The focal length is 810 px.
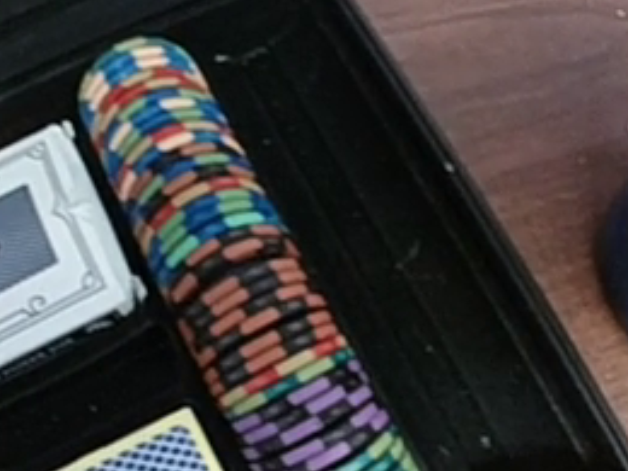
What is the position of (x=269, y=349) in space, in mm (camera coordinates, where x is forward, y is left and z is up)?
(205, 11, -29)

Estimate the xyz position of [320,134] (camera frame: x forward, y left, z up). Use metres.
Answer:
(0.268, -0.002, 0.034)

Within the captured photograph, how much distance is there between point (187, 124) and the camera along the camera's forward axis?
22.9 cm

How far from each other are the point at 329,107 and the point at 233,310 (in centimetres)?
9.0

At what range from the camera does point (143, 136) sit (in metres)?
0.23

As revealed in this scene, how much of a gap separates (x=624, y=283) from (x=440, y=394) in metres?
0.07

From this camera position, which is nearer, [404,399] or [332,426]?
[332,426]

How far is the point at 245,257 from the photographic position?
0.21 meters

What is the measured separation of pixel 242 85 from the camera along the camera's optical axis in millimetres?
273

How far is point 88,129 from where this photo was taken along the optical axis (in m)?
0.24

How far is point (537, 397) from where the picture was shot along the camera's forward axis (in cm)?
23.0

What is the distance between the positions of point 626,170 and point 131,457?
195mm

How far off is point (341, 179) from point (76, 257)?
8.9 centimetres

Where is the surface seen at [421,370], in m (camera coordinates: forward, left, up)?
(0.245, -0.033, -0.041)

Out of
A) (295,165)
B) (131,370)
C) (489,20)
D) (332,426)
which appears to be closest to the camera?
(332,426)

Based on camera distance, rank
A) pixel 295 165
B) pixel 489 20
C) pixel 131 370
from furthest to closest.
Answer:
pixel 489 20 > pixel 295 165 > pixel 131 370

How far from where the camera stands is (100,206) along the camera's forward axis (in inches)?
9.26

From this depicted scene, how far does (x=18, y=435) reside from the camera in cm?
22.4

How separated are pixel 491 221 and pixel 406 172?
0.107 ft

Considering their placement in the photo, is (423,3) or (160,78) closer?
(160,78)

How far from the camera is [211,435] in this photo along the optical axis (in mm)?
223

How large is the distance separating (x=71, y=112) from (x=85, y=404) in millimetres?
91
